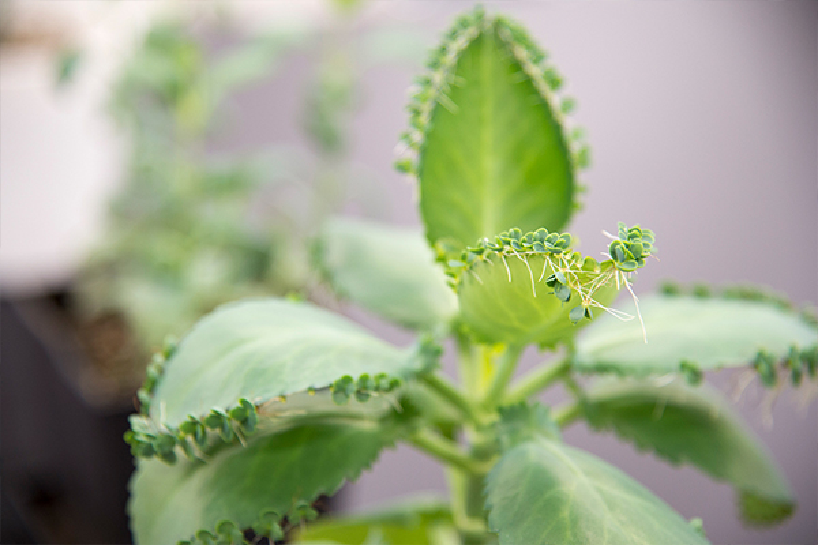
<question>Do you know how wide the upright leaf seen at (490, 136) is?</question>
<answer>0.045 m wide.</answer>
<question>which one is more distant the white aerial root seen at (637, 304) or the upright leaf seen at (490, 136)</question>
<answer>I think the upright leaf.</answer>
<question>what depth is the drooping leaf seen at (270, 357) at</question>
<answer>Around 0.260 m.</answer>
